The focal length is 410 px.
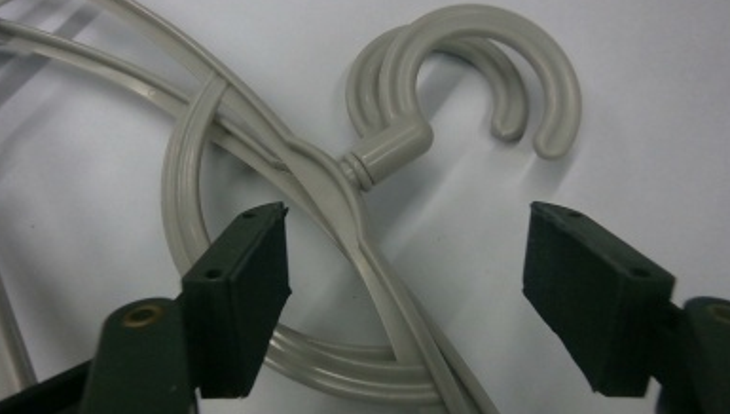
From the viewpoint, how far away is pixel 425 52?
0.466 feet

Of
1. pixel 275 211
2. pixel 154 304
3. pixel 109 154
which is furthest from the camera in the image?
pixel 109 154

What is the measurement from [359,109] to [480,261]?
70 millimetres

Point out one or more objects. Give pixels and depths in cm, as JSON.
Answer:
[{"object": "hooks", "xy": [505, 71], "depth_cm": 15.6}]

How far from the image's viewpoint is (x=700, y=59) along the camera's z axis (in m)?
0.154

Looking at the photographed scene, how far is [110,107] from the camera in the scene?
0.566 feet

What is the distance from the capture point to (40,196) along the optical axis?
0.162 m

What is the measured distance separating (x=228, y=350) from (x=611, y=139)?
0.145 m

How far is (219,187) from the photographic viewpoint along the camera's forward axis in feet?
0.509

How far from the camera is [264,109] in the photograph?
5.66 inches

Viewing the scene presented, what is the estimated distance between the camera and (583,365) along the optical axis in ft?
0.249

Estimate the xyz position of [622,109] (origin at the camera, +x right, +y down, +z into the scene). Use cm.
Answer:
(9.7, -3.7, 15.0)

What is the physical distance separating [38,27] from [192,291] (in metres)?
0.199

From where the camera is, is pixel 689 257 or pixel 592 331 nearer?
pixel 592 331

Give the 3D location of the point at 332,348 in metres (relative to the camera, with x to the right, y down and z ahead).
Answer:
(-0.009, 0.040, 0.118)

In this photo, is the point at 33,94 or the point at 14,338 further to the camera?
the point at 33,94

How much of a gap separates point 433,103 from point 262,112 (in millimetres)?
64

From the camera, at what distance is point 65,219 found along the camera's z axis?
6.20 inches
